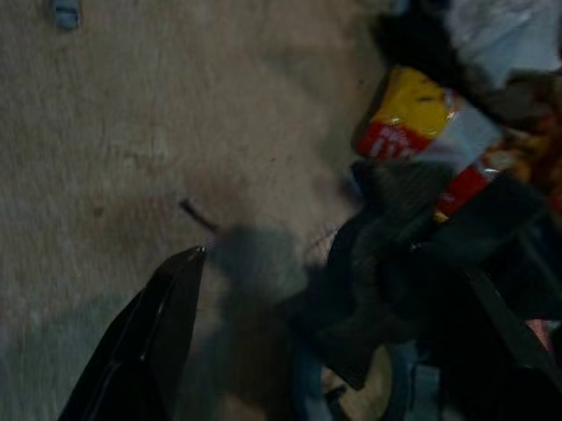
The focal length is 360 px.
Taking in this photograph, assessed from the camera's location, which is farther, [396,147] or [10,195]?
[396,147]

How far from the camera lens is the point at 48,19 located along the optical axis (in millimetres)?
170

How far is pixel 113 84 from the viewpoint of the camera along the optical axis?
174mm

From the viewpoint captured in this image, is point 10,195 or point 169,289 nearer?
point 169,289

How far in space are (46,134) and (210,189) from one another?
7.4 cm

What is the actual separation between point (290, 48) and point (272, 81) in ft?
0.114

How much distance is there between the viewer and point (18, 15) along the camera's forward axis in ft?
0.537

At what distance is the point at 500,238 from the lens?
0.371 feet

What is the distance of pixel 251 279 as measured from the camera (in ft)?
0.568

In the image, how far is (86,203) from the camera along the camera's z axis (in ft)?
0.495

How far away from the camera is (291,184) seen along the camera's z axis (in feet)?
0.659

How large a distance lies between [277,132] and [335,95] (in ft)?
0.193

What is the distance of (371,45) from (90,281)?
251 mm

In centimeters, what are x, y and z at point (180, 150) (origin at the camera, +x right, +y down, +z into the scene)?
(-5.0, -2.8, 17.8)

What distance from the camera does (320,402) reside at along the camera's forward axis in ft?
0.480

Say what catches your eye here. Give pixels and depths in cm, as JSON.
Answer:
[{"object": "wrapper", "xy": [412, 113], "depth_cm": 22.4}]

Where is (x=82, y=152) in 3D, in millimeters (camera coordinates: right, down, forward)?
(-88, -24, 157)

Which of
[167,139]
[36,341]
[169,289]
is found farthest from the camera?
[167,139]
